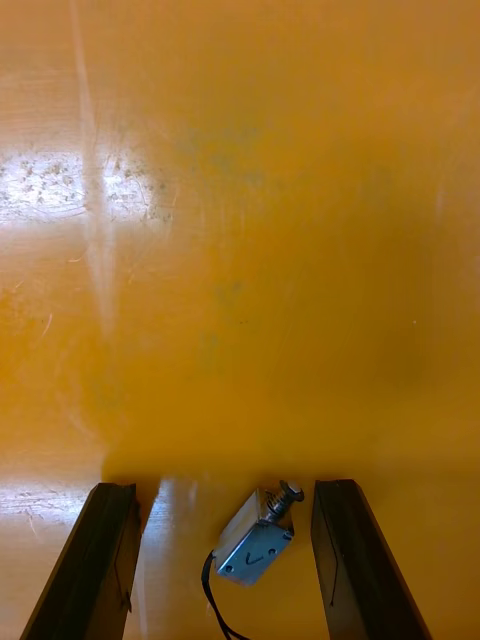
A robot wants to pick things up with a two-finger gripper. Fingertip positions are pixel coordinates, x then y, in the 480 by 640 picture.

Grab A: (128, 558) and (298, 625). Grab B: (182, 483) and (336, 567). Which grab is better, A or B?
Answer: B

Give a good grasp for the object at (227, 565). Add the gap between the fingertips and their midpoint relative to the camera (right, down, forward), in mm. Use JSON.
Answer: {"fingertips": [[196, 505], [312, 563]], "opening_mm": 35, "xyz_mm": [7, 58, 101]}

